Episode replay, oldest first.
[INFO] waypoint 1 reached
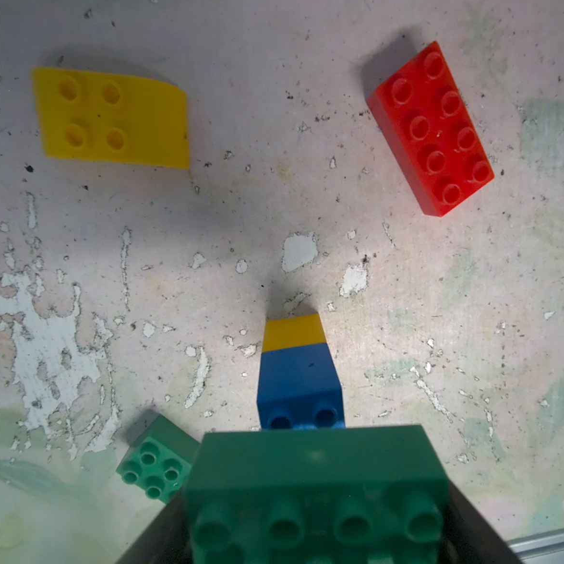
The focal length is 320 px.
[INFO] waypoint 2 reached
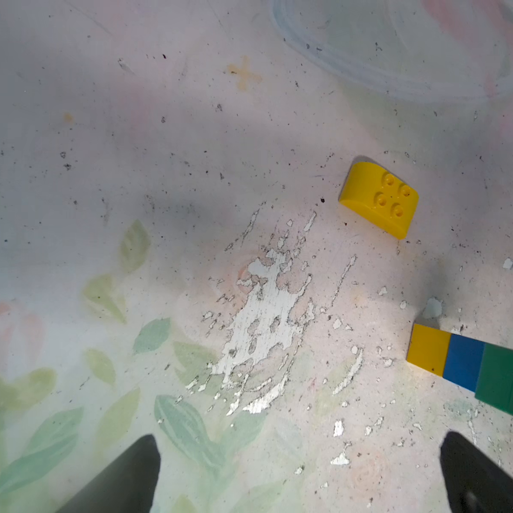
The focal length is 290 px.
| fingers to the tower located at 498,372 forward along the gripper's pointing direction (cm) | 6 |
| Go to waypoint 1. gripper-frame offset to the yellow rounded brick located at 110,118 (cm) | 9 left, then 9 up, then 9 forward |
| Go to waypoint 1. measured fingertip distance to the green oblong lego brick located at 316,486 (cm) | 3 |
